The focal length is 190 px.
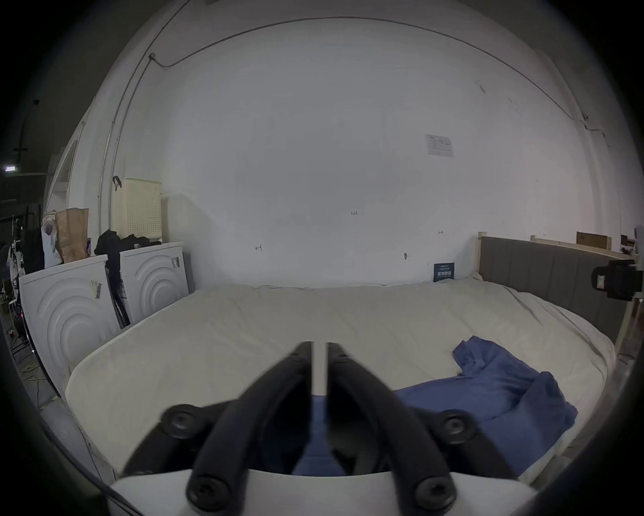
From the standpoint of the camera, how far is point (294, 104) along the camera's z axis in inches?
41.95

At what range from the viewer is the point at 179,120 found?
1111mm

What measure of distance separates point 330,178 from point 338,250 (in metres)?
0.459

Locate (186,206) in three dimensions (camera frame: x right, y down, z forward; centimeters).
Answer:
(-107.3, -41.7, 123.5)

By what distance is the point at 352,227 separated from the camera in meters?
1.179

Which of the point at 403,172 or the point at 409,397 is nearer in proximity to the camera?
the point at 409,397

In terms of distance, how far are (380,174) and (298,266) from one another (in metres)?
0.804

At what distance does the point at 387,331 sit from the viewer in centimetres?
60.7

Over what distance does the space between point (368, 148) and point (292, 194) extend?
58.4 cm

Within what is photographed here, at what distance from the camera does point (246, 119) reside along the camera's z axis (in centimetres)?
110.0

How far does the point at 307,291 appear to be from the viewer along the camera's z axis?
3.536 feet

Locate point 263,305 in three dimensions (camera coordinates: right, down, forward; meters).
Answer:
(-0.283, 0.222, 0.869)

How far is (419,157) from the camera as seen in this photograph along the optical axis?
42.26 inches

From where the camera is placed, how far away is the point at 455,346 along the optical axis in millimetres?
454

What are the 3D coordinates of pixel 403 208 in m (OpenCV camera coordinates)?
(0.525, -0.324, 1.138)

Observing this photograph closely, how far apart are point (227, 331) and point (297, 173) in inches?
39.12

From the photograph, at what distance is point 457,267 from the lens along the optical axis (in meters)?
1.161

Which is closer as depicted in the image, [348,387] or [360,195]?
[348,387]

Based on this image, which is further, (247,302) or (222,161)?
(222,161)

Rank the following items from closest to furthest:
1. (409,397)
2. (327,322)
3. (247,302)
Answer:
(409,397)
(327,322)
(247,302)

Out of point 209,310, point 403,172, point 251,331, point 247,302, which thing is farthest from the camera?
point 403,172

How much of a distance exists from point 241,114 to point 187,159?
1.880ft

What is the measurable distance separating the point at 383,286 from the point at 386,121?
112.3 centimetres
